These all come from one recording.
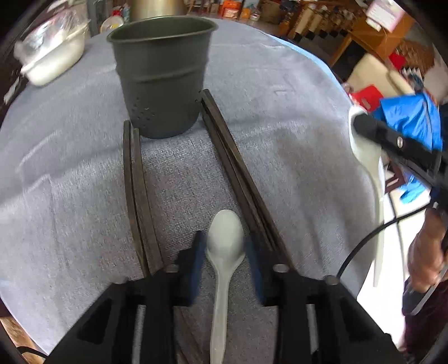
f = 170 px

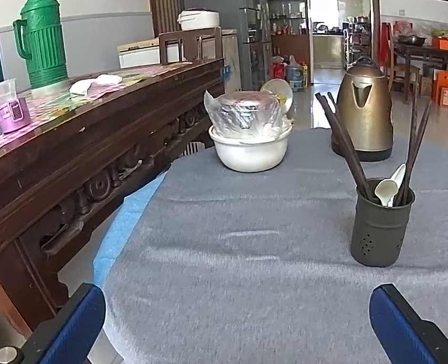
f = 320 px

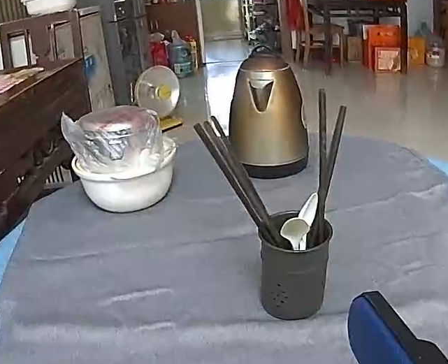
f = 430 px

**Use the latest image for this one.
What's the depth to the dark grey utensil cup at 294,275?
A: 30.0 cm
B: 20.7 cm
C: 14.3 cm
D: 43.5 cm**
D

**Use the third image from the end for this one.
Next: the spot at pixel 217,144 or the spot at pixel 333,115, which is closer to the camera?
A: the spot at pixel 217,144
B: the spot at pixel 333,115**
A

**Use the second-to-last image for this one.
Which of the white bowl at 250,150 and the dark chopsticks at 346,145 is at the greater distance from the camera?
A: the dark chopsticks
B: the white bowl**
B

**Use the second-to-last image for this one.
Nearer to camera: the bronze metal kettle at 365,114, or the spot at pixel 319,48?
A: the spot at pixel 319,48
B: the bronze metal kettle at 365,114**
B

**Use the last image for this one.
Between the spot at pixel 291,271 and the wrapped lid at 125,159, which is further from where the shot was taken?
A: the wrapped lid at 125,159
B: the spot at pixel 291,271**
A

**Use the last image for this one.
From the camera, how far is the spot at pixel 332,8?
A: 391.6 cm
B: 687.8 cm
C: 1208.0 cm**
A

